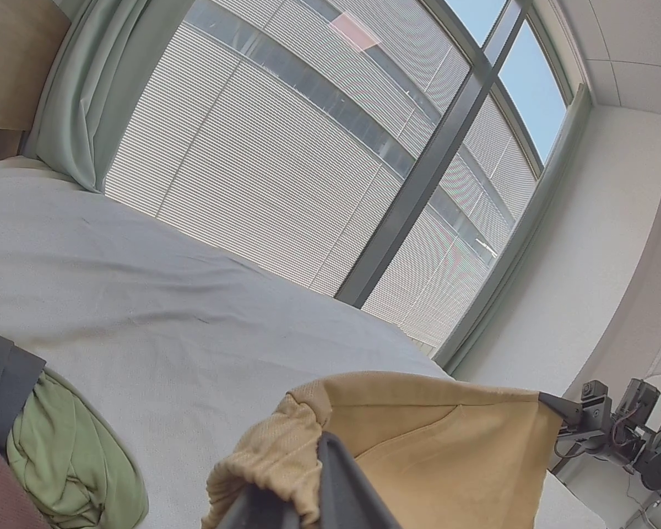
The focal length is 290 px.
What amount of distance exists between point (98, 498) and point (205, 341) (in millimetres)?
326

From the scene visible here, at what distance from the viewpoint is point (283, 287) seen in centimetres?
107.0

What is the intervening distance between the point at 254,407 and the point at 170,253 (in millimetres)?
527

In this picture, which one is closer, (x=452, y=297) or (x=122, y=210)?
(x=122, y=210)

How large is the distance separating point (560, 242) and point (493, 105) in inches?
42.28

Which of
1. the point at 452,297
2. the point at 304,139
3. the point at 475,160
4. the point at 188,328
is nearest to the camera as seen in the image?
the point at 188,328

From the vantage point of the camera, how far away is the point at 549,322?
5.491 feet

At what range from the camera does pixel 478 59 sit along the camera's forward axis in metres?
1.407

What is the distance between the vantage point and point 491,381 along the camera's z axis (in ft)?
5.940

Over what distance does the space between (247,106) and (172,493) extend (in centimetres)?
121.7

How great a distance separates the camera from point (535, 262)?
1888 millimetres

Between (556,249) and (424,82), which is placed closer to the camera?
(424,82)

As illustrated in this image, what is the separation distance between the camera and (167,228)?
89.2cm

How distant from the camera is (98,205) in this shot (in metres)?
0.679

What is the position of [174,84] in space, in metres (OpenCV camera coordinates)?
(-0.556, -0.677, 0.864)

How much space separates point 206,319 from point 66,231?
14.20 inches

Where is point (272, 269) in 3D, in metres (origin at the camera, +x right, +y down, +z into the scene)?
(-0.279, 0.021, 1.364)

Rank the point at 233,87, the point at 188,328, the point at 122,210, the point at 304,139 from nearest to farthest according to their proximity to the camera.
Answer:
the point at 188,328 < the point at 122,210 < the point at 233,87 < the point at 304,139

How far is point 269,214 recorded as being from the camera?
1.249 metres

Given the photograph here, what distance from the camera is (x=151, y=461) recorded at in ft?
0.667

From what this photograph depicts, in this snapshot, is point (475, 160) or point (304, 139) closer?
point (304, 139)

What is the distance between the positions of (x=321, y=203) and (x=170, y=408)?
1.190 meters

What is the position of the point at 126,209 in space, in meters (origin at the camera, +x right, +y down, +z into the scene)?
(-0.675, -0.196, 0.809)
